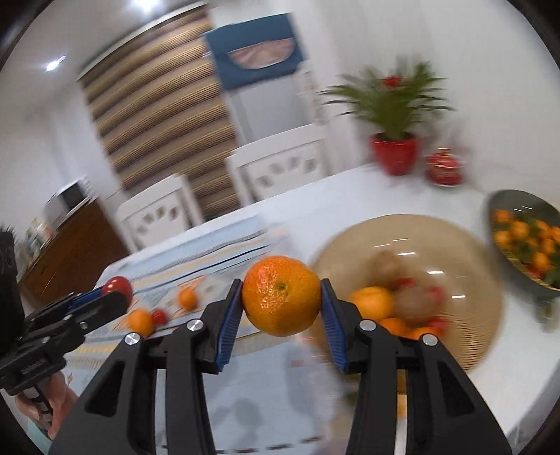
Query: Could you figure out which of the orange mandarin and the tomato is farther away?
Result: It would be the tomato.
Query: I'm wondering whether the orange mandarin is less wide than 1.9 centimeters.
Result: nope
Query: Length of the straight line joining the tomato at (118, 285) and the orange mandarin at (281, 295) (cm)?
Result: Looks like 12.3 centimeters.
